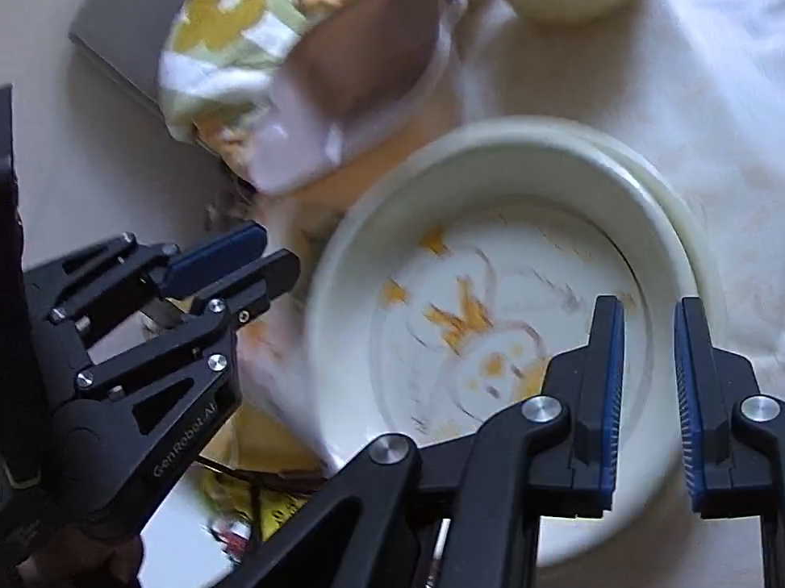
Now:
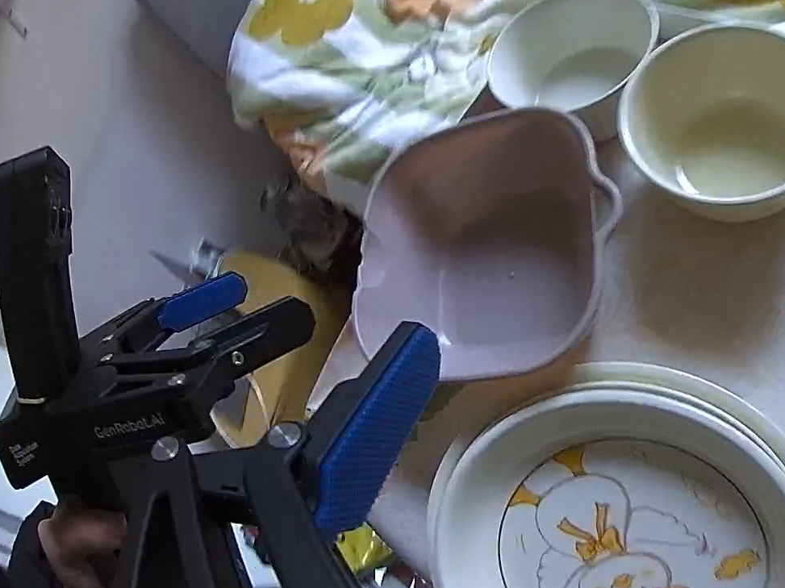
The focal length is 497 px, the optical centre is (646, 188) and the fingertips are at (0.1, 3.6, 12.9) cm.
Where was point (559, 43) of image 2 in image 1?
out of view
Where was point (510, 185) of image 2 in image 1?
[389, 50]
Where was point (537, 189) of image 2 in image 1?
[412, 48]
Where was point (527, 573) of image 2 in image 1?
[400, 384]
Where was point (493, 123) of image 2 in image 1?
out of view
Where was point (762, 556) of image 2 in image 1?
[635, 300]
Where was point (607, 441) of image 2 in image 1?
[467, 214]
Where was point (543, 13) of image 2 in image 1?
out of view
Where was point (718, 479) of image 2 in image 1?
[576, 223]
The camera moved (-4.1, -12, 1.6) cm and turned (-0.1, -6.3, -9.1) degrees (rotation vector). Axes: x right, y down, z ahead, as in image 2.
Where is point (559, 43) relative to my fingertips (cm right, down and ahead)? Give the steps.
In image 1: out of view, so can't triangulate
Depth by eye ≈ 34.7 cm
Right of the camera ≈ -6.4 cm
Down from the camera ≈ -10.6 cm
From the fingertips = (right, down, depth) - fingertips = (-6.4, -10.6, 34.7) - (0.1, 3.6, 12.9) = (-6.5, -14.2, 21.8) cm
Between the fingers? no
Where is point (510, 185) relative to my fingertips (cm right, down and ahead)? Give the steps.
In image 1: (389, 50)
Lens distortion: too large to triangulate
Depth by eye ≈ 30.6 cm
Right of the camera ≈ -8.6 cm
Down from the camera ≈ -0.2 cm
From the fingertips = (right, down, depth) - fingertips = (-8.6, -0.2, 30.6) - (0.1, 3.6, 12.9) = (-8.7, -3.8, 17.7) cm
Between the fingers? no
